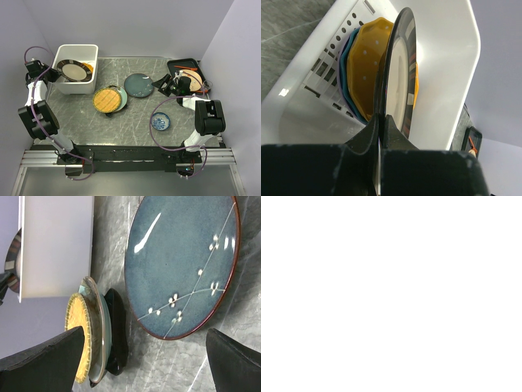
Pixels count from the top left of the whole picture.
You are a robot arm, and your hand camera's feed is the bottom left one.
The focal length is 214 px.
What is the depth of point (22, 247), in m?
0.431
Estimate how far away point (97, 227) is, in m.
0.550
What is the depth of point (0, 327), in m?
0.733
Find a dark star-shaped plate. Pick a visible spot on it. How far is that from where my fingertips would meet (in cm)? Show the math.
Where the fingertips would meet: at (143, 331), depth ≈ 14.9 cm
Dark star-shaped plate: at (117, 334), depth ≈ 37.6 cm
Forward = object depth - fingertip depth = 37.6 - 14.9 = 22.7 cm
Right of the fingertips ≈ -5.4 cm
Down from the fingertips ≈ 3.2 cm
Total distance = √(forward² + right² + down²) = √(22.7² + (-5.4)² + 3.2²) = 23.6 cm
